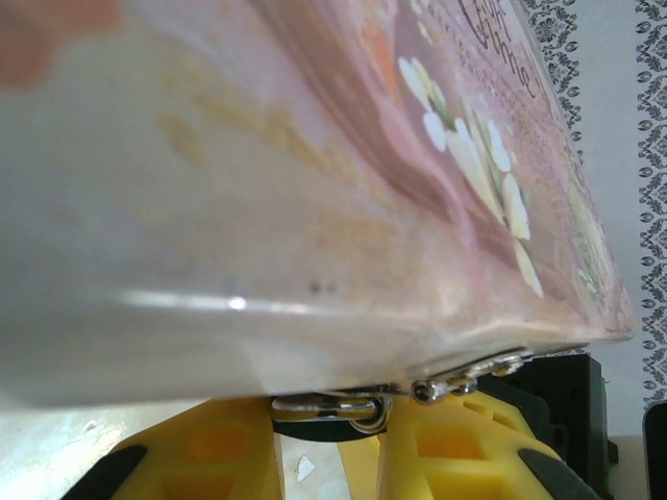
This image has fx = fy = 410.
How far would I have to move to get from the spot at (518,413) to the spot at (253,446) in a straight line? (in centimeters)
~10.9cm

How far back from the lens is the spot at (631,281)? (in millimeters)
~560mm

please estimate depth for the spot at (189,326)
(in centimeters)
~3.6cm

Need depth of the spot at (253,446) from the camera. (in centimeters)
~6.6cm

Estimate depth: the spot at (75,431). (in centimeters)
~13.3cm

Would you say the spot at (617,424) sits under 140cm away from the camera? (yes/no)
yes

